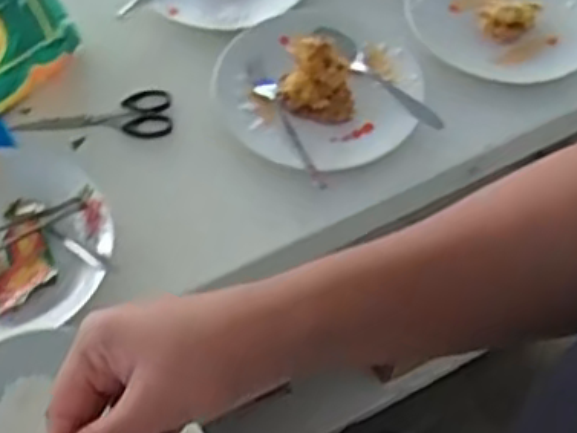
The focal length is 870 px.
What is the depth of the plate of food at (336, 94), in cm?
84.6
